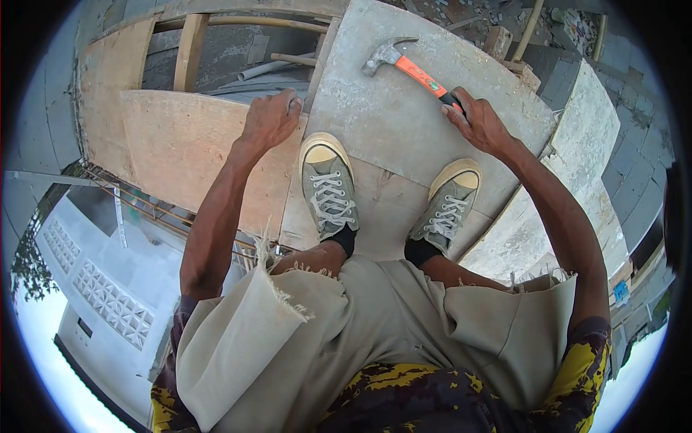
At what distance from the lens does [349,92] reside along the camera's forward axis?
0.334 metres

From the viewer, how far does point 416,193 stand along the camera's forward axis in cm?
45.1

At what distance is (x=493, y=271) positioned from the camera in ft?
1.795

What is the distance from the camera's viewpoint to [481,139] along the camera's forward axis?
27.5 cm

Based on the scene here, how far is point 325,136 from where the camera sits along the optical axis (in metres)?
0.359

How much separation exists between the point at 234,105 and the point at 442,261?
0.474 m

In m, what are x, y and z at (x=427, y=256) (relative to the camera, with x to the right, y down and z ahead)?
(0.165, 0.074, 0.413)

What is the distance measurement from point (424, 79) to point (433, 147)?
0.451 ft

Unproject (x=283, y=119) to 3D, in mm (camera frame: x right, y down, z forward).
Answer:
(-90, -149, 301)

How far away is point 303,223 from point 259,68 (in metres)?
1.864

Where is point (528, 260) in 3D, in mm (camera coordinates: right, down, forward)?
(581, 131, 509)

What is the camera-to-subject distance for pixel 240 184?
0.289 meters

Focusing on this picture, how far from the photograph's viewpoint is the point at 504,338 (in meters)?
0.161

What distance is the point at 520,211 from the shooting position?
41.3cm

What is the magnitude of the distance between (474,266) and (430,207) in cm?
28.1

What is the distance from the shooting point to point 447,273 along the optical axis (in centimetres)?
33.2

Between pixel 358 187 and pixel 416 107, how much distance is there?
0.203 m

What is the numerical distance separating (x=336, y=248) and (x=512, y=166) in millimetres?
318
